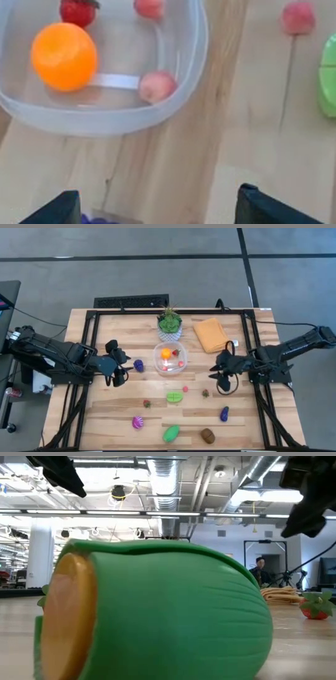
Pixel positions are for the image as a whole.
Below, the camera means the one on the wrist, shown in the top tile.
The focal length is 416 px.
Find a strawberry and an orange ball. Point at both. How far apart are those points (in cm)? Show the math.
Strawberry: pixel (76, 9), depth ≈ 35.7 cm
Orange ball: pixel (64, 55), depth ≈ 32.1 cm
Gap in the image plane ≈ 4.7 cm
Depth gap = 35.7 − 32.1 = 3.6 cm
Total distance = √(gap in the image plane² + depth gap²) = √(4.7² + 3.6²) = 5.9 cm
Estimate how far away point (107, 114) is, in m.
0.294
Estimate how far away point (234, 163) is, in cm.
32.4
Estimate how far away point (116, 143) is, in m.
0.340
